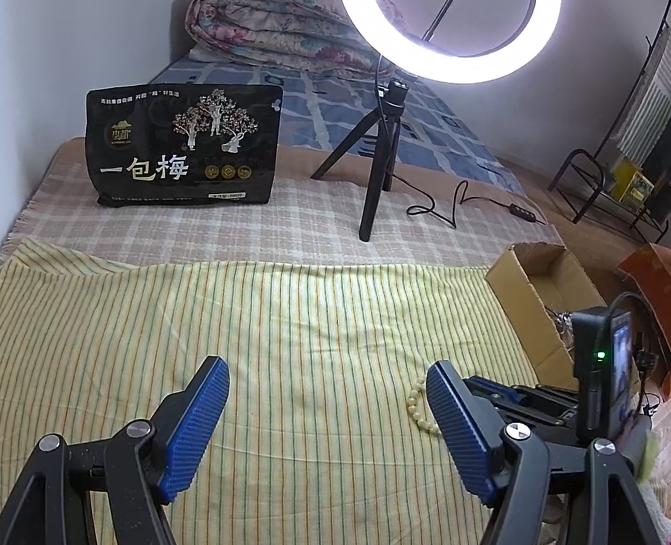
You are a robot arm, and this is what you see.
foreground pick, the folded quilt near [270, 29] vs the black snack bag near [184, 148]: The black snack bag.
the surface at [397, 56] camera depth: 303 mm.
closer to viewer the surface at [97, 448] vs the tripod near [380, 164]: The surface at [97, 448].
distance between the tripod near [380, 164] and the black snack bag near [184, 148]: 238 mm.
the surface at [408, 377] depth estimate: 303 mm.
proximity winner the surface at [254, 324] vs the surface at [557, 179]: The surface at [254, 324].
